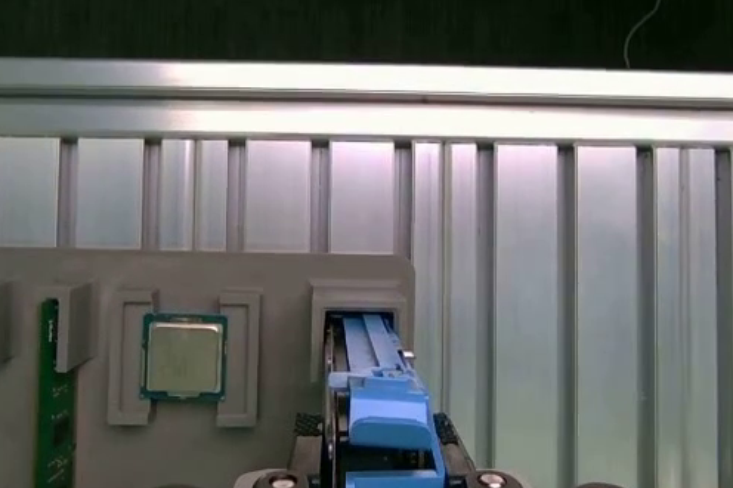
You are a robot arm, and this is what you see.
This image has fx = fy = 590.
Question: How far does the processor chip near x=183, y=345 lie from the point of view of this shot? I need it in cm. Digits only.
Answer: 25.1

Question: Find the true width of the processor chip near x=183, y=345. I need it in cm. Digits only.
Answer: 3.5

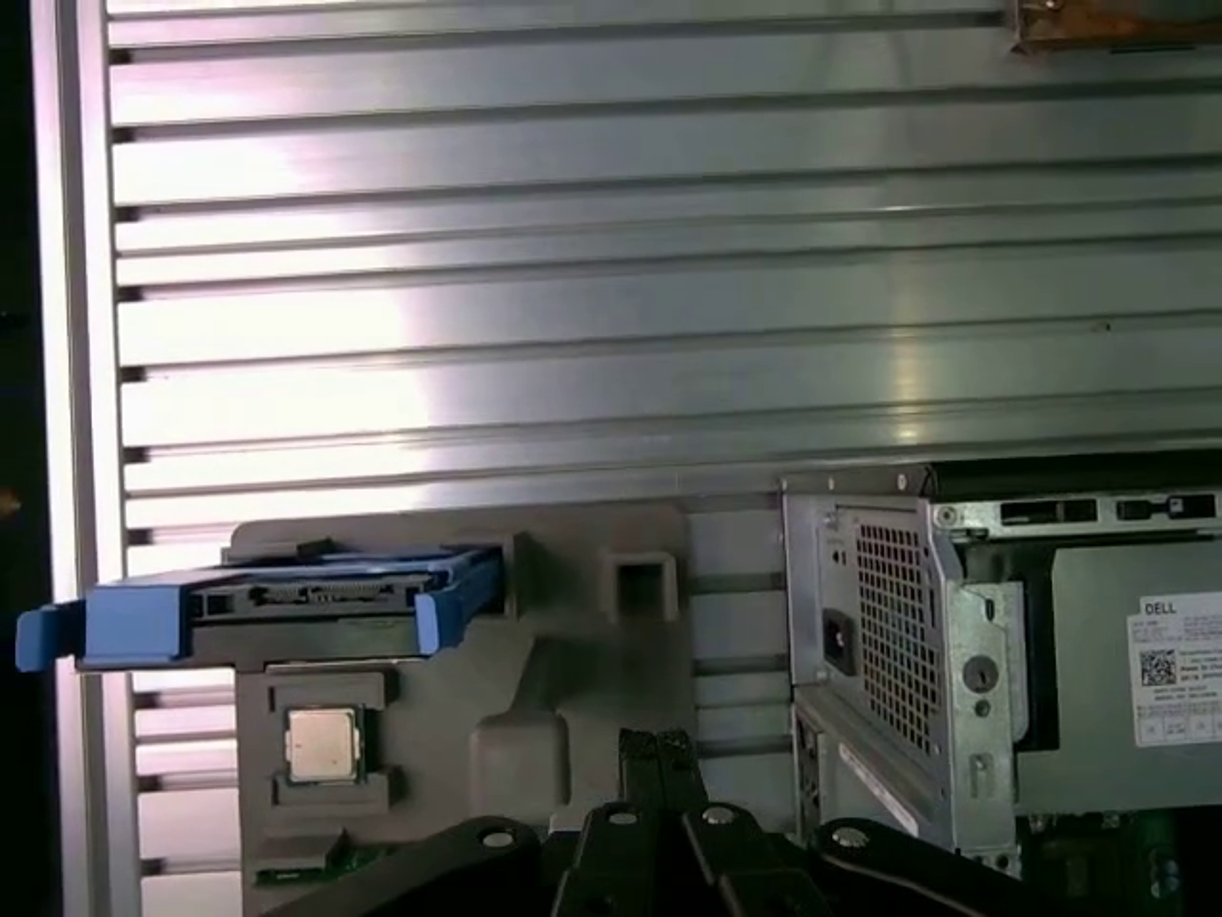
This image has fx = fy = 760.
Question: How far does the processor chip near x=325, y=734 lie from the point of view of this shot? I need it in cm. Digits only.
Answer: 34.3

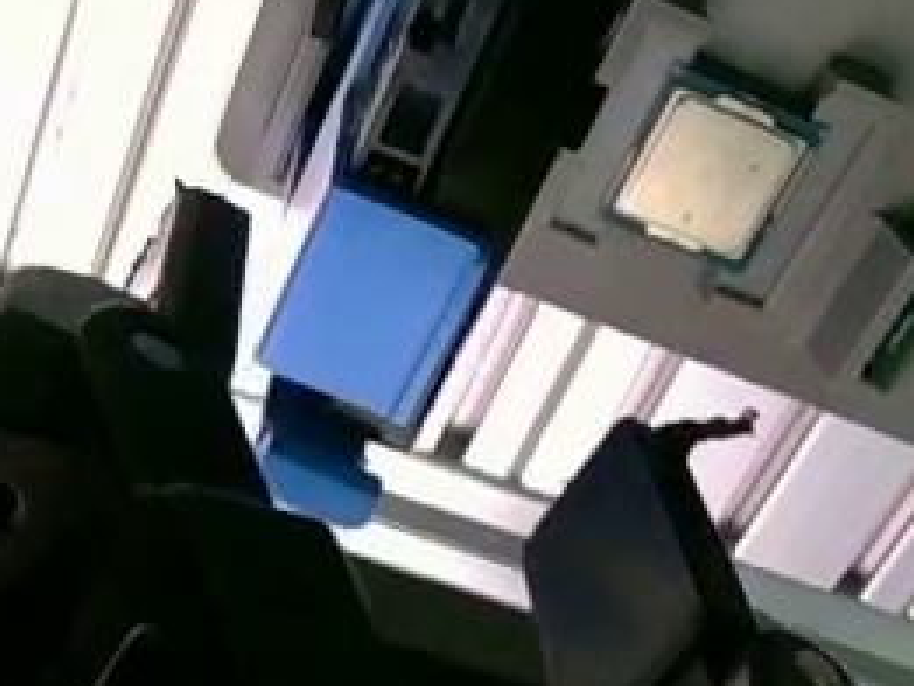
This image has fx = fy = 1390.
Question: How far does the processor chip near x=716, y=166 lie from the point of view of this shot? I need it in cm. Digits only.
Answer: 30.0

